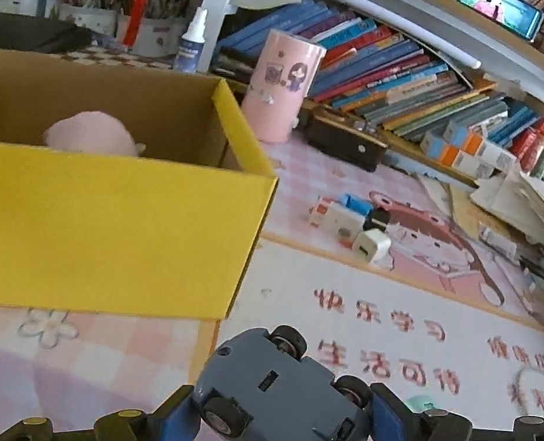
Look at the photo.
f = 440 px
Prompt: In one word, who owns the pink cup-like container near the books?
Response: Unknown

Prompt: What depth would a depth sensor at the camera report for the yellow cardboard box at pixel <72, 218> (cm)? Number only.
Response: 22.6

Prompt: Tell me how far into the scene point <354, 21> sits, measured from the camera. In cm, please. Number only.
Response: 72.8

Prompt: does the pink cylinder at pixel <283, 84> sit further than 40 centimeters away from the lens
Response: yes

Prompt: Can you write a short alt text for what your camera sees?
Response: A cluttered desk with an open yellow box, a pink cylindrical container and a leaning row of books.

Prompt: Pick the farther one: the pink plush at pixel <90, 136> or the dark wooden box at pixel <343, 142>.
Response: dark wooden box

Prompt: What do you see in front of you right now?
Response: I see a desk with a pink illustrated mat, an open yellow box with something pink inside, a row of leaning books behind, and part of a dark gripper at the bottom.

